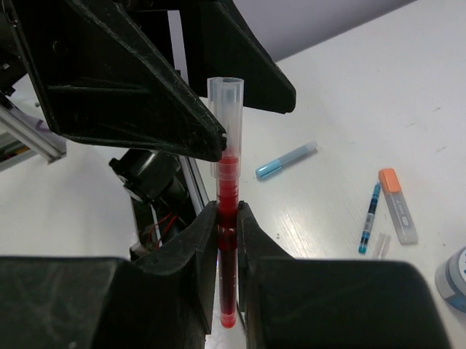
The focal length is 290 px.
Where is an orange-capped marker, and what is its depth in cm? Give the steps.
Pixel: (398, 206)
Opposite edges: (385, 169), (410, 244)
Size in pixels = √((410 - 385)² + (244 - 169)²) = 79 px
Physical size ≈ 11.6 cm
Distance from the camera = focal length × physical size / size in pixels = 290 × 11.6 / 79 = 42.6 cm
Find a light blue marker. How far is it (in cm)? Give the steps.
Pixel: (285, 161)
Opposite edges: (256, 176), (317, 144)
Size in pixels = √((317 - 256)² + (176 - 144)²) = 69 px
Physical size ≈ 12.0 cm
Distance from the camera = focal length × physical size / size in pixels = 290 × 12.0 / 69 = 50.4 cm
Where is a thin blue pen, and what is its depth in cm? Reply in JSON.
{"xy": [370, 219], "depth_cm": 41.3}
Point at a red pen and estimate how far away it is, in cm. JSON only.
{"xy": [227, 182], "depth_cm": 11.9}
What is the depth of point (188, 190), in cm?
52.0
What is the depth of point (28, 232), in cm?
57.3
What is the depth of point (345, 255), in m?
0.401
